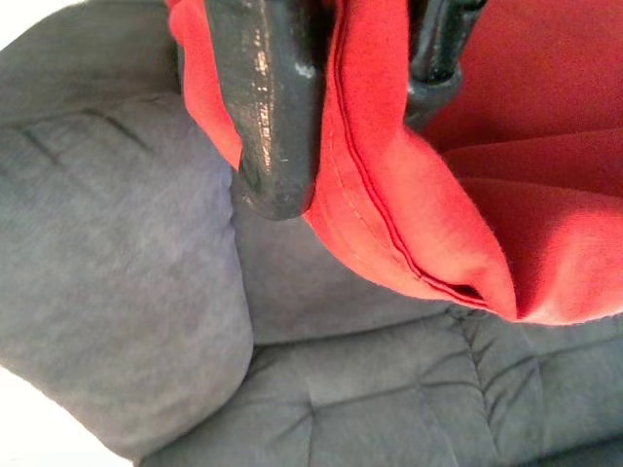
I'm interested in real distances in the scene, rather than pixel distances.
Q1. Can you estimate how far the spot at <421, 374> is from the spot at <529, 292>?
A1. Close to 83.3 centimeters.

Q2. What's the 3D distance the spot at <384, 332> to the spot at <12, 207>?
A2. My estimate is 71.2 centimeters.

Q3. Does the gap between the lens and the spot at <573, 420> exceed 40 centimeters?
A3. yep

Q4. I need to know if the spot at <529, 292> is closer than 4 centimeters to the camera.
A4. nope

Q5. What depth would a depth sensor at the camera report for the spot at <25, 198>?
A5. That's 26.5 centimeters.

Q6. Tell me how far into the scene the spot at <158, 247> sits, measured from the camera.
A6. 34.0 centimeters.

